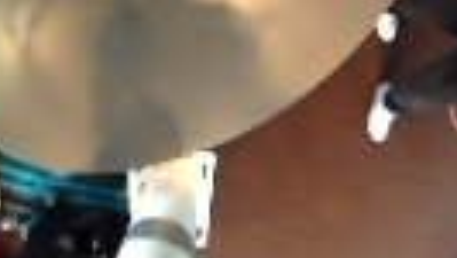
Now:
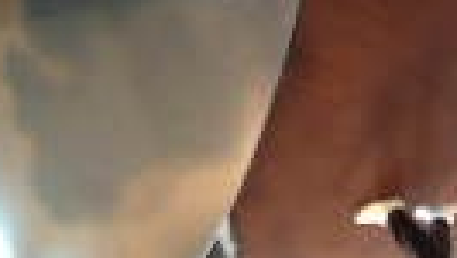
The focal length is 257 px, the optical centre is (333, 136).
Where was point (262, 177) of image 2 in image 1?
[238, 160]
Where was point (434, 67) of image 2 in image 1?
[405, 118]
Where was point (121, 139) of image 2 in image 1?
[304, 16]
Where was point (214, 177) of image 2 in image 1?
[329, 56]
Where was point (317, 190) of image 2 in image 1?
[279, 191]
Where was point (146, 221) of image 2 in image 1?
[282, 62]
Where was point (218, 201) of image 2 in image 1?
[323, 69]
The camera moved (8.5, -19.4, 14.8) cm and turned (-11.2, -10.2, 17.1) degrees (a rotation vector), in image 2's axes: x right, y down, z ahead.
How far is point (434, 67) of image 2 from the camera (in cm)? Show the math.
Same point in image 1: (405, 118)
Lens distortion: too large to triangulate
Depth by eye ≈ 111.8 cm
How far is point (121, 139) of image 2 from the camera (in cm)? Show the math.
Same point in image 1: (304, 16)
Lens distortion: too large to triangulate
Depth by eye ≈ 12.2 cm
